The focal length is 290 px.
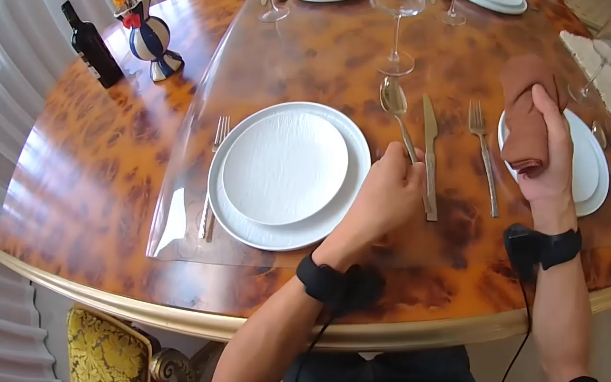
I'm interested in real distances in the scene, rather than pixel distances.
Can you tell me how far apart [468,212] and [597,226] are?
0.237 m

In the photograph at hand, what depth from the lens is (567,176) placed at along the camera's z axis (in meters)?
0.200

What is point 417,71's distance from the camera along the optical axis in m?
0.473

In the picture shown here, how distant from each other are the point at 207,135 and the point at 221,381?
15.08 inches

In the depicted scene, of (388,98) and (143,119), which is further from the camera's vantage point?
(143,119)

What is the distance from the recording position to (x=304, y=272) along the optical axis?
266 mm

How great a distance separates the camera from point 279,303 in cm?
27.2

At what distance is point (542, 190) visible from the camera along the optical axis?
0.224m

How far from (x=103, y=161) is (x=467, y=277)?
2.299 ft

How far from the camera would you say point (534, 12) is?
570 mm

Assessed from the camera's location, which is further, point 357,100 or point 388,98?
point 357,100

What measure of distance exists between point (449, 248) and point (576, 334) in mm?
207

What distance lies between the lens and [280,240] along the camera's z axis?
364 millimetres

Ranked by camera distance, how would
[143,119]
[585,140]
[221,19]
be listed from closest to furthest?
1. [585,140]
2. [143,119]
3. [221,19]

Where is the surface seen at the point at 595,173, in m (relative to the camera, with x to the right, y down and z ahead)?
(0.454, -0.033, 0.292)

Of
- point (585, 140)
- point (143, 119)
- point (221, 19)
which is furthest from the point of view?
point (221, 19)

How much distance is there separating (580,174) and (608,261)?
15.2 cm

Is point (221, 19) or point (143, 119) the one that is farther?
point (221, 19)

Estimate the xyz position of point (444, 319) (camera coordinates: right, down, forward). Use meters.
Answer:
(0.163, 0.158, 0.300)

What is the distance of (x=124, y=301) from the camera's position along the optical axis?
38.4cm

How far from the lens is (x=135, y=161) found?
49.8 centimetres

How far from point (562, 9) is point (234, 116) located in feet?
3.895

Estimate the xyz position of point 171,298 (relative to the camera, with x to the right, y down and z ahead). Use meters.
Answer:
(-0.200, 0.150, 0.372)
